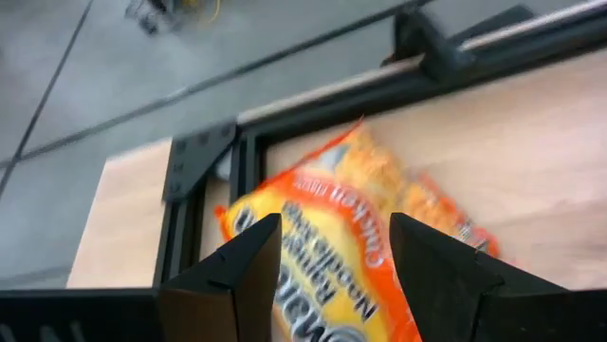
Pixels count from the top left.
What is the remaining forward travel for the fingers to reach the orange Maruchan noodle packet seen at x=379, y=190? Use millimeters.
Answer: ~60 millimeters
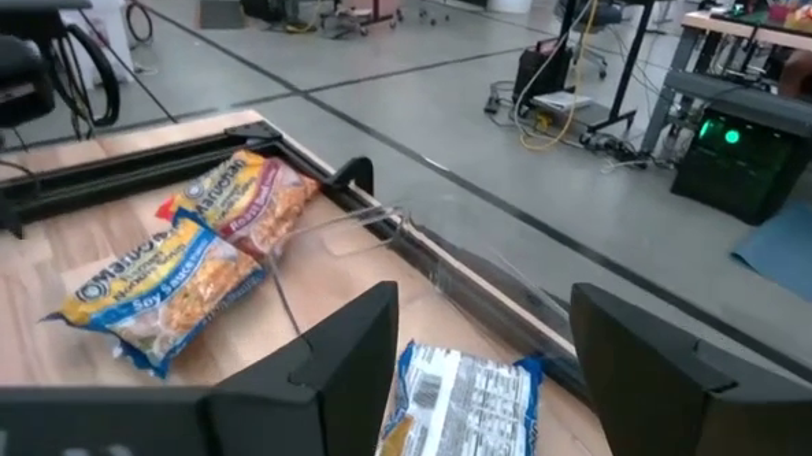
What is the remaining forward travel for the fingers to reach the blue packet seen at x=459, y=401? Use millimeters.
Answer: ~106 millimeters
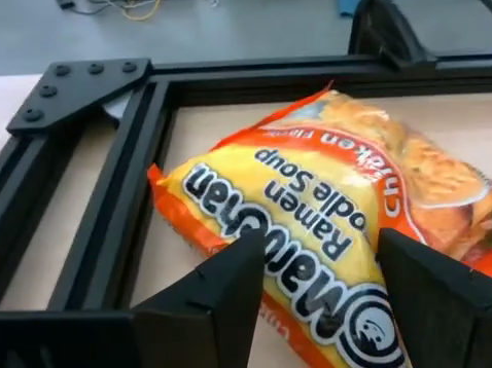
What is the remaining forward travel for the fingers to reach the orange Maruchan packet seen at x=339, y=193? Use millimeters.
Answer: ~13 millimeters
